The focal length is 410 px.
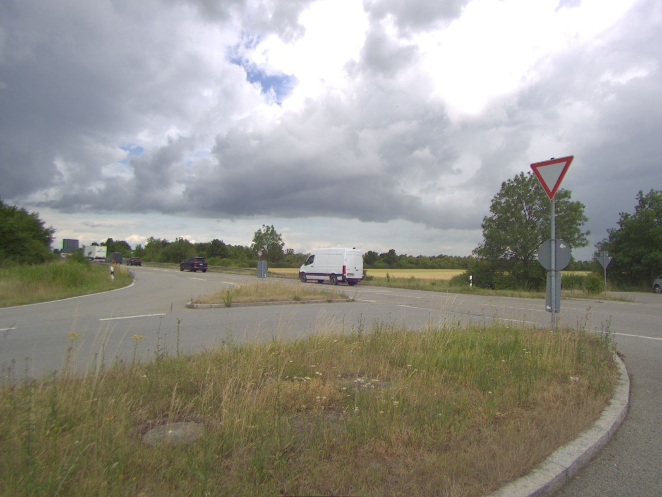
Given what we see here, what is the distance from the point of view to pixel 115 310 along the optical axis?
10618 millimetres

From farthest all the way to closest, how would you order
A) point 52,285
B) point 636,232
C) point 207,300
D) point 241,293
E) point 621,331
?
1. point 636,232
2. point 52,285
3. point 241,293
4. point 207,300
5. point 621,331

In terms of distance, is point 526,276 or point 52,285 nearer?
point 52,285

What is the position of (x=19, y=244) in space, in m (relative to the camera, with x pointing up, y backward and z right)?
(0.27, -31.27, -24.42)

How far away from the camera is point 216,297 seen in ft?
40.8

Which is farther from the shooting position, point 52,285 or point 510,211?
point 510,211

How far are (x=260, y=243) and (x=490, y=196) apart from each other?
31.4 meters

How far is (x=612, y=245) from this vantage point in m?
40.5

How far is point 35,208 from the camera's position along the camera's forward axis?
35837 mm

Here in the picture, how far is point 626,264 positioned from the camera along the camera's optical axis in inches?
1501

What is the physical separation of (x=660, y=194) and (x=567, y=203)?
16.9m

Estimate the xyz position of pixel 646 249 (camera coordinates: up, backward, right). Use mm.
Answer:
(-65, -36530, 27739)

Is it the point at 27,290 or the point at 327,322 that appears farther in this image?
the point at 27,290

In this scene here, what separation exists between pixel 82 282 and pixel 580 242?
3157 cm

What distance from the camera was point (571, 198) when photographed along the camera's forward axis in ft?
97.5

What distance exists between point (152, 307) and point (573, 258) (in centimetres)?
2913

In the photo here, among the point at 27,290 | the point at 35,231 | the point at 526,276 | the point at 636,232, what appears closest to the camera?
the point at 27,290

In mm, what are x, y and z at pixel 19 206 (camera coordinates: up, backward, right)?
(4212, -42154, -32901)

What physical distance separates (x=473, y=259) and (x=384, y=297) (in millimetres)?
20109

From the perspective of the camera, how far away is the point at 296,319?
945 centimetres

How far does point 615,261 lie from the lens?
3784cm

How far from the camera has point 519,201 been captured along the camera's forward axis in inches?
1214

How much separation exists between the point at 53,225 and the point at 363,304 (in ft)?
115
